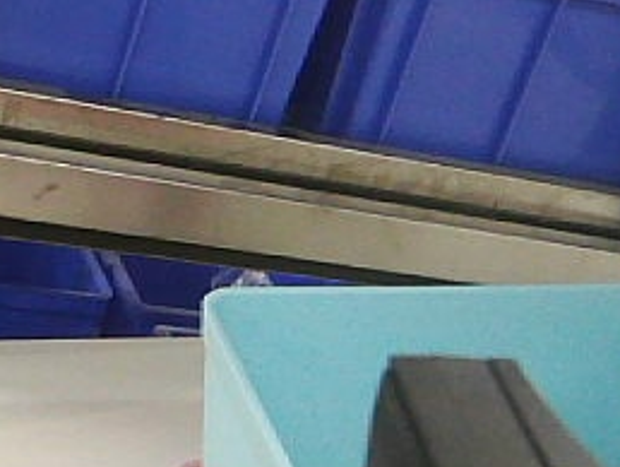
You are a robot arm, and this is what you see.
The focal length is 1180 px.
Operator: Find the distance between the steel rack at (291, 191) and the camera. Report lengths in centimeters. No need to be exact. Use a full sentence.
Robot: The camera is separated from the steel rack at (291, 191) by 79 cm.
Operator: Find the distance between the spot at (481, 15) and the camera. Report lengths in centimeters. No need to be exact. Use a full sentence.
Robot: The camera is separated from the spot at (481, 15) by 83 cm.
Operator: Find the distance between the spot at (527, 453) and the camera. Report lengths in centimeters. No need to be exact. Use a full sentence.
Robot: The camera is separated from the spot at (527, 453) by 10 cm.
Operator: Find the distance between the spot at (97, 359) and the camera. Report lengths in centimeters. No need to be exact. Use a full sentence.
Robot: The camera is separated from the spot at (97, 359) by 74 cm.
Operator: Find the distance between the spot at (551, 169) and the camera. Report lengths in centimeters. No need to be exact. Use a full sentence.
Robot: The camera is separated from the spot at (551, 169) by 91 cm.
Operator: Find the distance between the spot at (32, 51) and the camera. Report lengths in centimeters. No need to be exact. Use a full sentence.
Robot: The camera is separated from the spot at (32, 51) by 72 cm.
